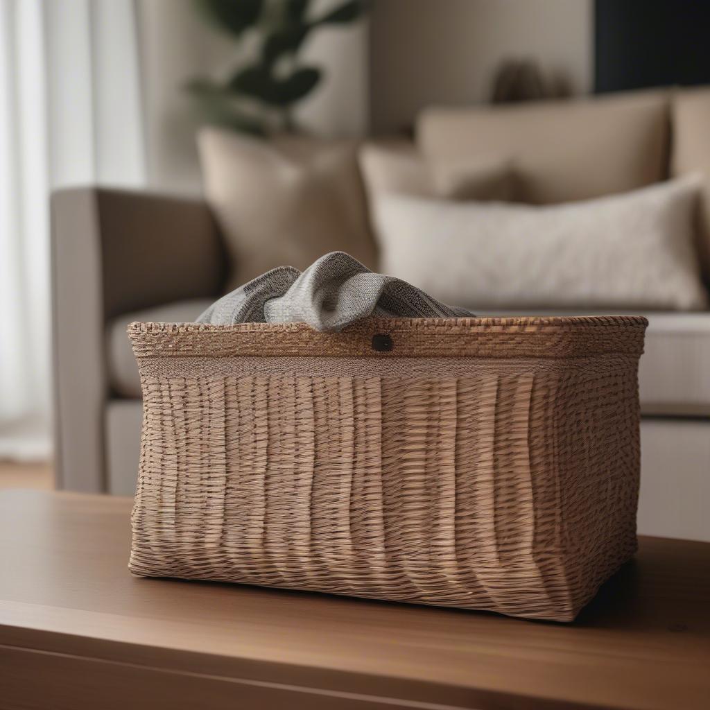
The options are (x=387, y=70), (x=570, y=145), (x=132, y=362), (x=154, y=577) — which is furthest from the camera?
(x=387, y=70)

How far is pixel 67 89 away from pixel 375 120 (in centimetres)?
90

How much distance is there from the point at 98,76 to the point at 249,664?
2.32 m

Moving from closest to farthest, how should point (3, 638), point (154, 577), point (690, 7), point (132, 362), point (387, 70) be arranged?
point (3, 638)
point (154, 577)
point (132, 362)
point (690, 7)
point (387, 70)

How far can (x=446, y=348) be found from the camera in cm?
58

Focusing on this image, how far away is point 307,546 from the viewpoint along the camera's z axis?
0.62 metres

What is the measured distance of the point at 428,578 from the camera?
0.59 m

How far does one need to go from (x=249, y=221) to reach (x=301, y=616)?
1.43 meters

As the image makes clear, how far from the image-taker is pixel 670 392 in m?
1.28

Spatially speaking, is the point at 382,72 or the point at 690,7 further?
the point at 382,72

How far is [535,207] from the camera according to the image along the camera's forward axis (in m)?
1.73

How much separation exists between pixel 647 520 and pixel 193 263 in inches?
40.5

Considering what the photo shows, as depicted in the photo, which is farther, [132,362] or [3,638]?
[132,362]

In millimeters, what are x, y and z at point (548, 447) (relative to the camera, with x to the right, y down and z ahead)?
(123, 59, 565)

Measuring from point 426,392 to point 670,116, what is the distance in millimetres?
1565

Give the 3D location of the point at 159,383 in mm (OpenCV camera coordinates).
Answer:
(-147, 21, 671)

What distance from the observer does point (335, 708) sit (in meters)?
0.49

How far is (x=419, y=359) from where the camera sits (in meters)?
0.59

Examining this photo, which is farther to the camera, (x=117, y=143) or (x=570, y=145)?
(x=117, y=143)

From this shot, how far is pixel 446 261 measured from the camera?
1.68 m

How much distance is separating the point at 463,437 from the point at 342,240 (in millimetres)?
1390

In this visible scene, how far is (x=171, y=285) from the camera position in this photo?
177cm

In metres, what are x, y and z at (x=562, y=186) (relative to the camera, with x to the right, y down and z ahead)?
(0.44, -0.36, 1.89)
